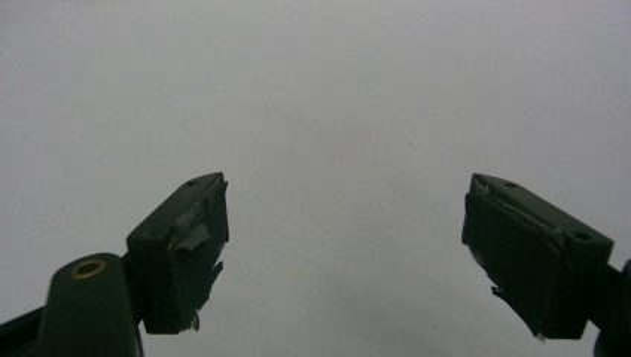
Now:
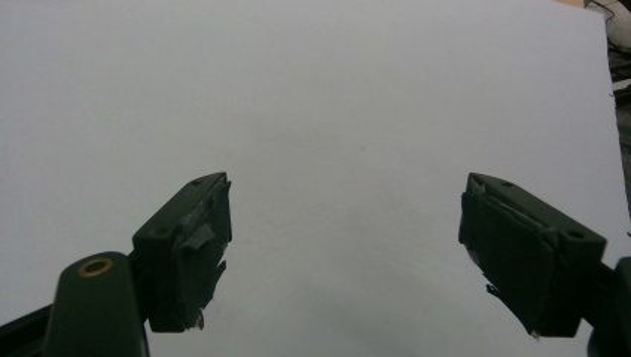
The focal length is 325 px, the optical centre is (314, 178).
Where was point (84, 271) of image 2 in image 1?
on the gripper
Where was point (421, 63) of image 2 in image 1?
[473, 54]
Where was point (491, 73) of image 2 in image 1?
[552, 64]
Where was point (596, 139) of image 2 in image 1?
out of view
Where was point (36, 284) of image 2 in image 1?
hidden
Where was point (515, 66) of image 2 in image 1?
[580, 55]
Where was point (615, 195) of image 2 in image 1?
out of view
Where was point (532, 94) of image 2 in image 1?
[600, 86]
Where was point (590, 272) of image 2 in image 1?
on the gripper
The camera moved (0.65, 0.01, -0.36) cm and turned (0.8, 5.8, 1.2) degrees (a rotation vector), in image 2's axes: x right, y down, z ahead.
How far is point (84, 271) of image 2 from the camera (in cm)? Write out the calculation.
Match in image 1: it moves with the camera, so can't triangulate
Depth ≈ 6.3 cm
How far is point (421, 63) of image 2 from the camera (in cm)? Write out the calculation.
Match in image 1: (473, 54)
Lens distortion: small
With the camera's turn undone = (473, 54) rotated by (-0.8, -5.8, -1.2) degrees = (431, 61)
Disparity in x = 431 − 421 = 10 px
Pixels from centre = 431 − 314 = 117 px
Depth = (focal length × move right − pixels from centre × move ahead) ÷ disparity = (325 × 0.65 − 117 × (-0.36)) ÷ 10 = (211.25 − (-42.12)) ÷ 10 = 253.37 ÷ 10 = 25.3 cm
